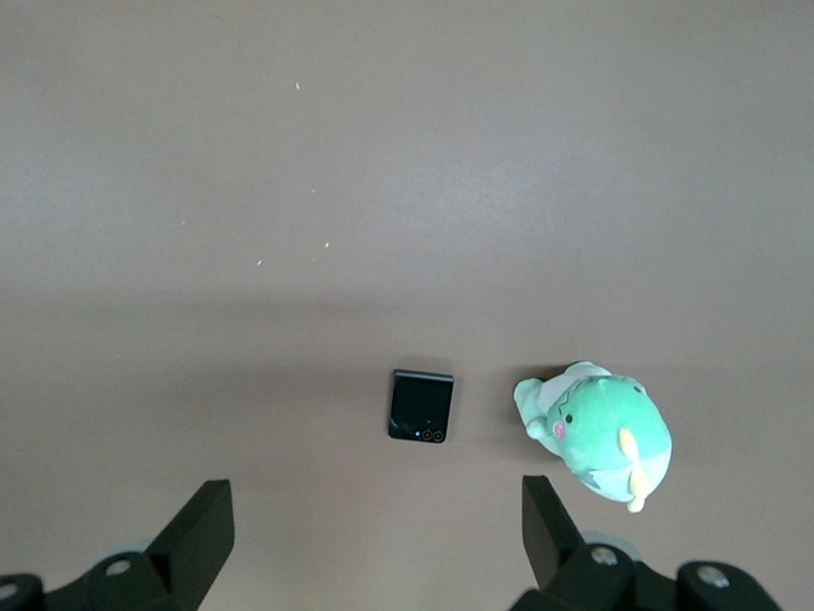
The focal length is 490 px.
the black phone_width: 7.0 cm
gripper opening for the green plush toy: 9.9 cm
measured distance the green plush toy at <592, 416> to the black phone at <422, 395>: 21.5 cm
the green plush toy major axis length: 14.9 cm
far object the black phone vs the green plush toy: the black phone
